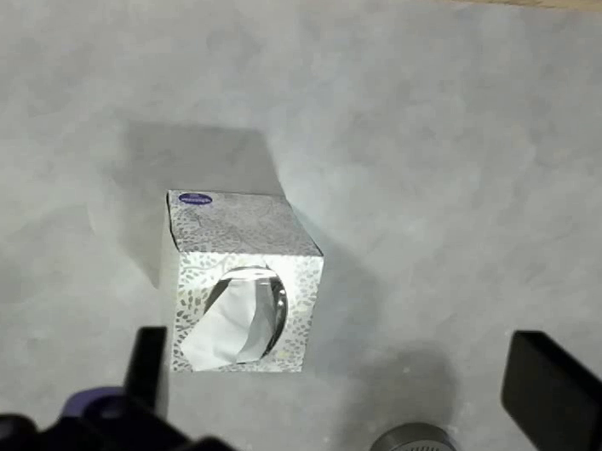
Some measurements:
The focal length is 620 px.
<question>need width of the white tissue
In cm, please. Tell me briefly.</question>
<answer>Approximately 8.0cm.</answer>
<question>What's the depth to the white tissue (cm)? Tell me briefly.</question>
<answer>Estimated at 46.8cm.</answer>
